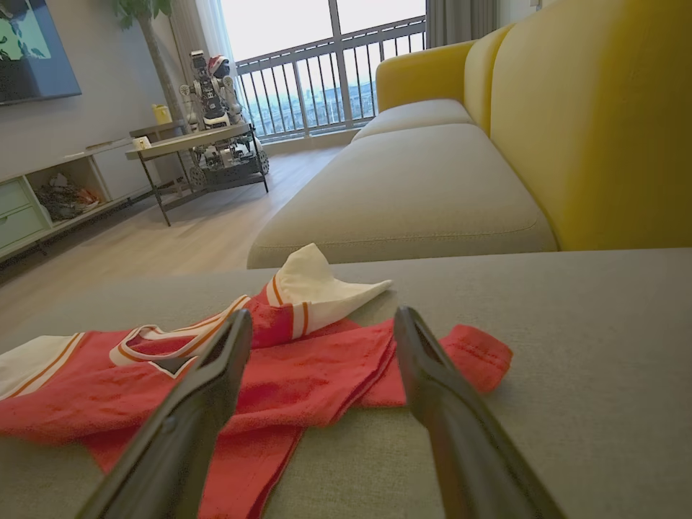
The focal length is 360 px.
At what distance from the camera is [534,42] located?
834 millimetres

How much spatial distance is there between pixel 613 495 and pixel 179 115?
12.677 feet

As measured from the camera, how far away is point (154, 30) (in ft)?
10.49

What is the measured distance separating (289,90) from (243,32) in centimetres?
72.4

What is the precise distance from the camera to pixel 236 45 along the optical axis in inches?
149.89

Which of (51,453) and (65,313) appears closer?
(51,453)

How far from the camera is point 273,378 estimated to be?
0.25 meters

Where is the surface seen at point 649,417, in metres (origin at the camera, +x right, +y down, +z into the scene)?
(0.176, 0.092, 0.207)

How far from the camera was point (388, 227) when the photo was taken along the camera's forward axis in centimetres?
64.5

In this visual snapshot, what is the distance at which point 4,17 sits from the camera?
6.536 feet

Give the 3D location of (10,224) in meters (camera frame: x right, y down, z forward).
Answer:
(-1.795, -0.196, 1.746)

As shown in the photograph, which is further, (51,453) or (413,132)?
(413,132)

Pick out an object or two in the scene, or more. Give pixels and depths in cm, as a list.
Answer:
- low table [201,138]: 201.4 cm
- garment [287,367]: 26.2 cm

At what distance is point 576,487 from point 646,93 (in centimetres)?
47.0

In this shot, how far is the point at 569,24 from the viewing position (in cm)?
62.0

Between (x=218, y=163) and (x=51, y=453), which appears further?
(x=218, y=163)

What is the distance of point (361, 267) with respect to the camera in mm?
450

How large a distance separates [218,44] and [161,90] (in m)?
0.80
